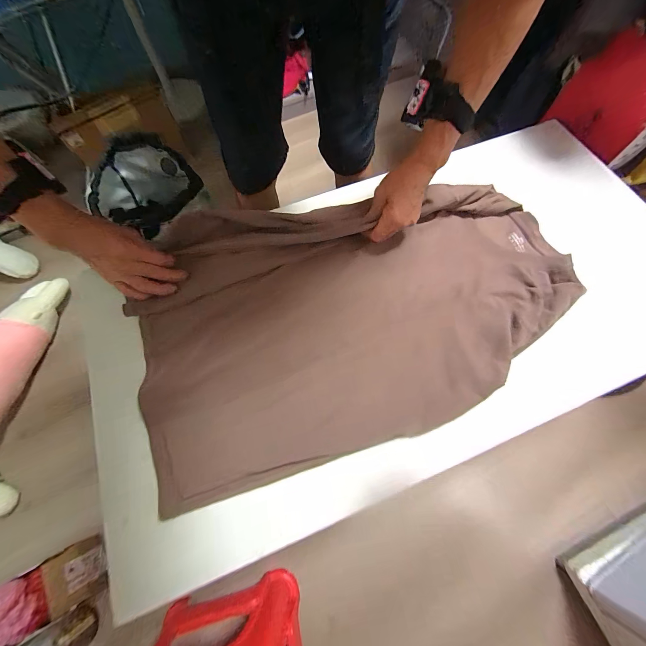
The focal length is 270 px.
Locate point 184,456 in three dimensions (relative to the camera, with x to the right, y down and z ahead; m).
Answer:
(-0.180, 0.174, 0.355)

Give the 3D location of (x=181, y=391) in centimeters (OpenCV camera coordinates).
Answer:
(-20.0, 9.7, 38.6)

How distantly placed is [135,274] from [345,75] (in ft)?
1.627

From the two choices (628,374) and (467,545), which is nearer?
(628,374)

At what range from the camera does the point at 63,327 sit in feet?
3.341

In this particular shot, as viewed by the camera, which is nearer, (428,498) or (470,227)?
(470,227)

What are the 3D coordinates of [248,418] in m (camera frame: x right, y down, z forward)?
(-0.103, 0.131, 0.377)

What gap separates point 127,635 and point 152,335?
80.6 centimetres

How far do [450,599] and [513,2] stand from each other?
120.3 centimetres

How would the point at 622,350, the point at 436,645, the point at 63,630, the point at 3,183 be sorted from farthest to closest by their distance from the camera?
the point at 436,645
the point at 63,630
the point at 622,350
the point at 3,183

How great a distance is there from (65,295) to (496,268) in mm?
1270

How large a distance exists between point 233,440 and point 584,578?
2.737ft

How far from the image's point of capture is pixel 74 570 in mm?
612

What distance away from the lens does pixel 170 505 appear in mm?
334

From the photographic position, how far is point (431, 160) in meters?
0.375

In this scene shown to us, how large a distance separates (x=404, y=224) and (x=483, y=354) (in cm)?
22.4

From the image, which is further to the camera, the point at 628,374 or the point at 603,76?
the point at 603,76

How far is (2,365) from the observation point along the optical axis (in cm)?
76.9

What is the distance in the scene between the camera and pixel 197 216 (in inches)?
20.00

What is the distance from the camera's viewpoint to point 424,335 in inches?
16.18

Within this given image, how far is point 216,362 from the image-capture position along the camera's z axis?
1.327 feet

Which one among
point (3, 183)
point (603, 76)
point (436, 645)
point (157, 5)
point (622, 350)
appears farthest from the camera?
point (436, 645)

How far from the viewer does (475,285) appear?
442mm
